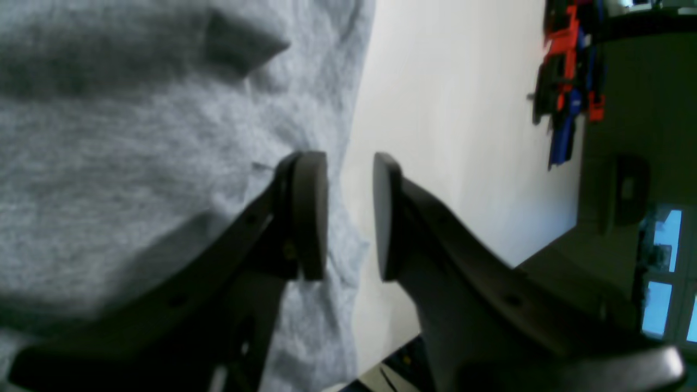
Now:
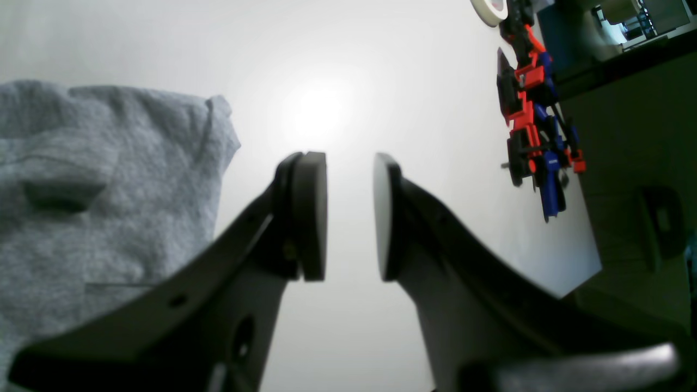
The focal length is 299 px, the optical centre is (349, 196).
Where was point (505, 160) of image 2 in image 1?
[532, 90]
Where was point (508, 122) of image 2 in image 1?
[546, 42]
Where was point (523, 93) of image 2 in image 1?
[573, 8]
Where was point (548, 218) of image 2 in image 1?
[551, 166]
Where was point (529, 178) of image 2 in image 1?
[547, 118]
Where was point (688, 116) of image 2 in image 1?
[688, 90]
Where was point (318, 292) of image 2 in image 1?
hidden
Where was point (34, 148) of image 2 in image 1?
out of view
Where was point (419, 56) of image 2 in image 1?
out of view
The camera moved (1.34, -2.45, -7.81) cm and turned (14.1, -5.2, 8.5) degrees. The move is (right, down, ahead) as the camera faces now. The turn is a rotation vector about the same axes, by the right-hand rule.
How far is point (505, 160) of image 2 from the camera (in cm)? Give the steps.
Same point in image 1: (532, 90)
Lens distortion: small
Without the rotation = (532, 90) rotated by (-14.1, 5.2, -8.5) degrees = (545, 137)
Shift in x = 545 − 505 = 40 px
Pixels from centre = 545 − 349 = 196 px
Depth = (focal length × move right − pixels from centre × move ahead) / shift = (299 × 1.34 − 196 × (-7.81)) / 40 = (400.66 − (-1530.76)) / 40 = 1931.42 / 40 = 48.3 cm
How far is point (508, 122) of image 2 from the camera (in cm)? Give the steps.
Same point in image 1: (546, 42)
Lens distortion: small
Without the rotation = (546, 42) rotated by (-14.1, 5.2, -8.5) degrees = (545, 93)
Shift in x = 545 − 508 = 37 px
Pixels from centre = 545 − 349 = 196 px
Depth = (focal length × move right − pixels from centre × move ahead) / shift = (299 × 1.34 − 196 × (-7.81)) / 37 = (400.66 − (-1530.76)) / 37 = 1931.42 / 37 = 52.2 cm
